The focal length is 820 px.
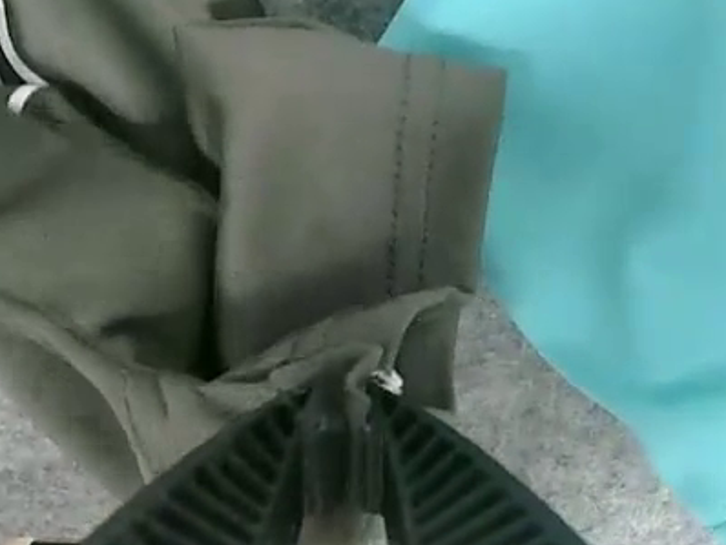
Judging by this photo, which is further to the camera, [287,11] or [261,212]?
[287,11]

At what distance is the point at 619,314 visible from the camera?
0.555 feet

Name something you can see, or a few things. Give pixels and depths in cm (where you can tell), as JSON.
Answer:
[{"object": "turquoise shirt", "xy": [721, 163], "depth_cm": 14.6}, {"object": "dark green shirt", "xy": [28, 197]}]

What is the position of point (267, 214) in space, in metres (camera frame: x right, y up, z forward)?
(-0.017, 0.011, 0.150)

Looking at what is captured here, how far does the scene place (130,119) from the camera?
0.17m

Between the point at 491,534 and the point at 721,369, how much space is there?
87 millimetres

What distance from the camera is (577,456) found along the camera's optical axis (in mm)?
227

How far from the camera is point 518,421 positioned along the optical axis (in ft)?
0.73

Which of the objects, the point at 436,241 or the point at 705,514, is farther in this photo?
the point at 705,514

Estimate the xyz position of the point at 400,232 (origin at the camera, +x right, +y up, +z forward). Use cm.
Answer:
(0.7, 0.7, 14.9)

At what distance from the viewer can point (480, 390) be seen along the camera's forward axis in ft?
0.72

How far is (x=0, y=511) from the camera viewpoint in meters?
0.23

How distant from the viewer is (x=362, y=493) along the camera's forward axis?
0.427 feet

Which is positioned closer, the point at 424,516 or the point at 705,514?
the point at 424,516

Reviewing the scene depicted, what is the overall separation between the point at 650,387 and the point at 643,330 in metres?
0.01

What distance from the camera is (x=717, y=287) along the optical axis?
156mm

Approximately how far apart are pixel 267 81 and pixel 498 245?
63 millimetres
